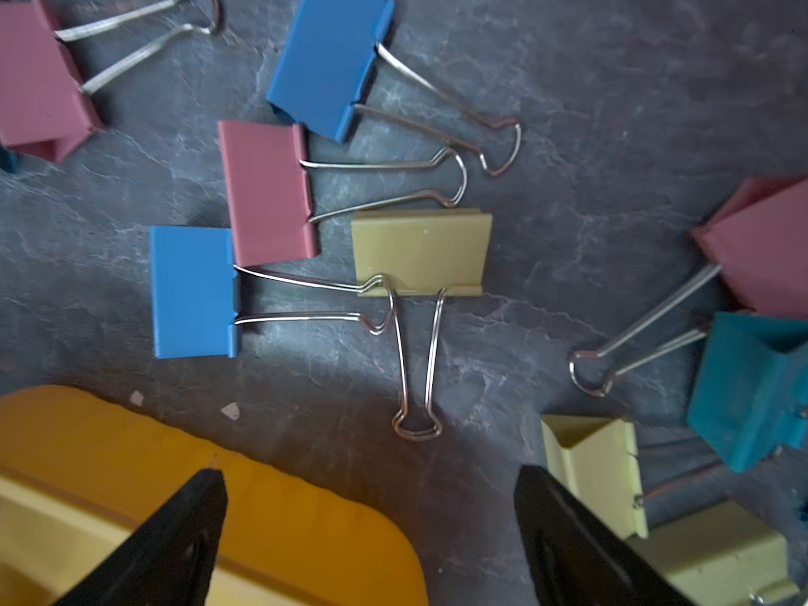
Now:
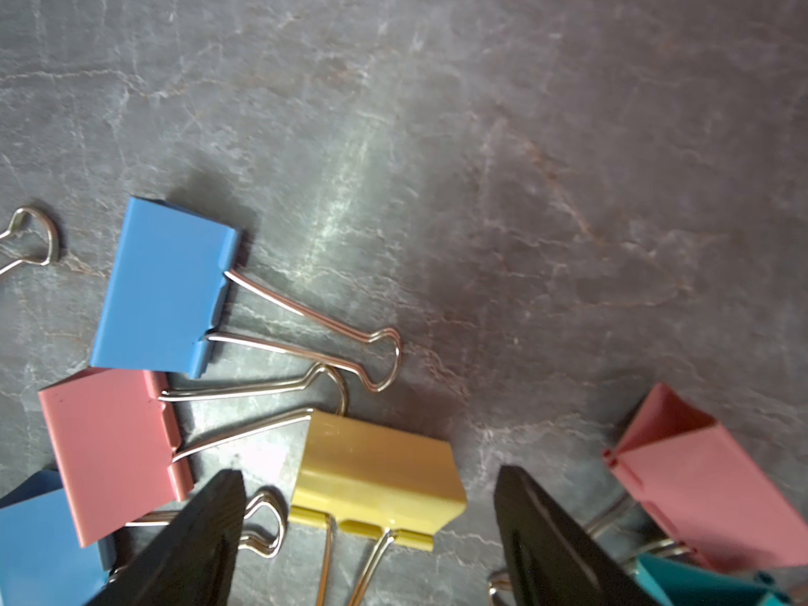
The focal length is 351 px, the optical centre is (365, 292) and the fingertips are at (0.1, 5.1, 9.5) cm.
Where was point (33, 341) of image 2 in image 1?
[186, 111]
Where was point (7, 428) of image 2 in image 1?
[155, 192]
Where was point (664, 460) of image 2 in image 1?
[753, 224]
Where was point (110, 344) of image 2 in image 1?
[283, 91]
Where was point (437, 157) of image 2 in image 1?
out of view
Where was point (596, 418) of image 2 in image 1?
[685, 210]
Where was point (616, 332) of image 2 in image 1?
[717, 130]
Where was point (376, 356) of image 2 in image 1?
[497, 141]
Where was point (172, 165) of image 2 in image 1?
out of view
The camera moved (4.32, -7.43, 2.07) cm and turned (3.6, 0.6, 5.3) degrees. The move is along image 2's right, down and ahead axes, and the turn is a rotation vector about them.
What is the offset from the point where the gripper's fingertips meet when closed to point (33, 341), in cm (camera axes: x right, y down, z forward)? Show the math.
Same point in image 1: (186, 111)
Lens distortion: small, but non-square pixels can throw off triangulation
Depth ≈ 13.6 cm
Right of the camera = (x − centre x) × depth / focal length = (33 − 365) × 13.6 / 351 = -12.9 cm
Down from the camera = (y − centre y) × depth / focal length = (341 − 292) × 13.6 / 351 = 1.9 cm
From the fingertips = (right, down, depth) − fingertips = (-12.9, 1.9, 13.6) − (0.1, 5.1, 9.5) = (-13.0, -3.2, 4.1) cm
Would the fingertips close on that exact spot? no
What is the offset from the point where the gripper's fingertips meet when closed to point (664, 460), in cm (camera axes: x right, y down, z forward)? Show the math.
Same point in image 1: (753, 224)
Lens distortion: small
Without the rotation = (753, 224) rotated by (-3.6, -0.6, -5.3) degrees = (733, 213)
Shift in y = 213 − 460 = -247 px
Pixels from centre = 213 − 292 = -79 px
Depth = (focal length × move down − pixels from centre × move ahead) / shift = (351 × (-7.43) − (-79) × 2.07) / (-247) = (-2607.93 − (-163.53)) / (-247) = -2444.4 / (-247) = 9.9 cm
Right of the camera ≈ 8.5 cm
Down from the camera ≈ 4.5 cm
From the fingertips = (right, down, depth) − fingertips = (8.5, 4.5, 9.9) − (0.1, 5.1, 9.5) = (8.4, -0.6, 0.4) cm
Would the fingertips close on that exact spot? no
